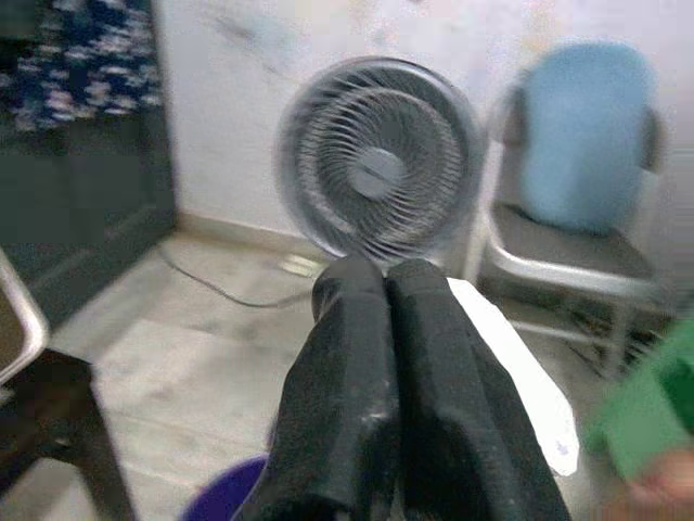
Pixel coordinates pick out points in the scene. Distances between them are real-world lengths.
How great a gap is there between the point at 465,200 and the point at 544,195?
2.110 feet

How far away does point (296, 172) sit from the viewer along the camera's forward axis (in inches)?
22.00

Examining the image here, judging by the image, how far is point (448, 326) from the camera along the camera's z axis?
0.067 metres

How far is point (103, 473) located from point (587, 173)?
1124 mm

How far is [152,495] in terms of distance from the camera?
0.827 m

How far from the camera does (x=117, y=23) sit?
100.3 centimetres

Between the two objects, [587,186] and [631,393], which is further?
[587,186]

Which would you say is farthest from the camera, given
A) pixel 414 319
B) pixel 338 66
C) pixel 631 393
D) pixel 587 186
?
pixel 587 186

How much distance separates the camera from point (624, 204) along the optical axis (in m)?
1.044

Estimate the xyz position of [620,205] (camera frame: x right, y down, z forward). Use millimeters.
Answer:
(657, -123, 1045)

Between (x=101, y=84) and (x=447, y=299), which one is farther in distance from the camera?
(x=101, y=84)

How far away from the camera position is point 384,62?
50.3cm

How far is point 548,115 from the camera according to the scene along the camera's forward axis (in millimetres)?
1030

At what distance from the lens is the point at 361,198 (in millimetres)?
555

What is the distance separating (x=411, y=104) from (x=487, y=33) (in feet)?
2.503

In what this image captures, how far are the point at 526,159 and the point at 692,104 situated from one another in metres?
0.422

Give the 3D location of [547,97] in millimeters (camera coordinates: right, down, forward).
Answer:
(473, -375, 1026)

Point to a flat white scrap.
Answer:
(519, 380)
